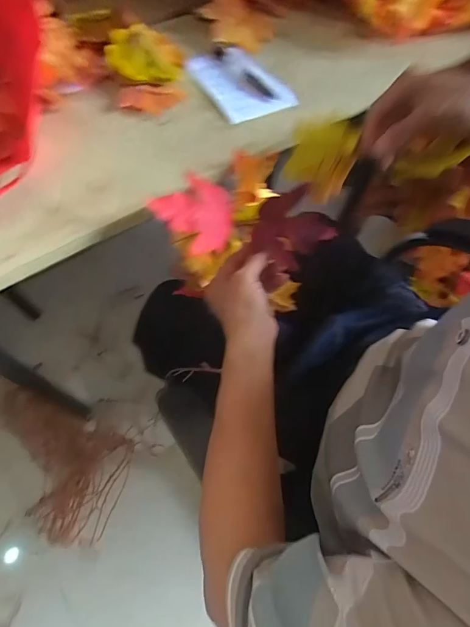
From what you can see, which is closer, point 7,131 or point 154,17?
point 7,131

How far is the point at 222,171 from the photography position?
421 millimetres

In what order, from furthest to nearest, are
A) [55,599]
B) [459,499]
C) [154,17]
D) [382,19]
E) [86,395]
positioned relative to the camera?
[86,395] → [55,599] → [154,17] → [382,19] → [459,499]

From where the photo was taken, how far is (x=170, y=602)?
2.962ft

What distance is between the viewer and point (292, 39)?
1.777 feet

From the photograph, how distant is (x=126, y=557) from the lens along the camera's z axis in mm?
913

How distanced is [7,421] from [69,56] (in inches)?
34.38

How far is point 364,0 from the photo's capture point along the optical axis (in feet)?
1.668

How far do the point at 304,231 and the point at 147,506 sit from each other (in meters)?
0.835

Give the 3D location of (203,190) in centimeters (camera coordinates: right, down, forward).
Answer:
(-3.3, -12.9, 39.8)

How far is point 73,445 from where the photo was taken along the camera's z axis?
3.188 feet

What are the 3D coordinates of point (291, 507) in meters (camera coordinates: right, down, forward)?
(0.068, 0.234, 0.458)

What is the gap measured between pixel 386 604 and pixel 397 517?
0.046 metres

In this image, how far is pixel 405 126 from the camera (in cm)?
37.8

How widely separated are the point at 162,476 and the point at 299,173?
842 millimetres

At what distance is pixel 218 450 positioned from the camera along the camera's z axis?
351 mm

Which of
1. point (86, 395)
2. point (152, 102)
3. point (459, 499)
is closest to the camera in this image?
point (459, 499)

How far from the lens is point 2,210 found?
37.5cm

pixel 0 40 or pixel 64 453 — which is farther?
pixel 64 453

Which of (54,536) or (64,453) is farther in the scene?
(64,453)

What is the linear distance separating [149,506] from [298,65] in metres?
0.979

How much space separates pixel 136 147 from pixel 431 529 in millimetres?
431

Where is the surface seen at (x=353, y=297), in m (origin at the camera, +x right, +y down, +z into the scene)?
(0.194, -0.025, 0.623)
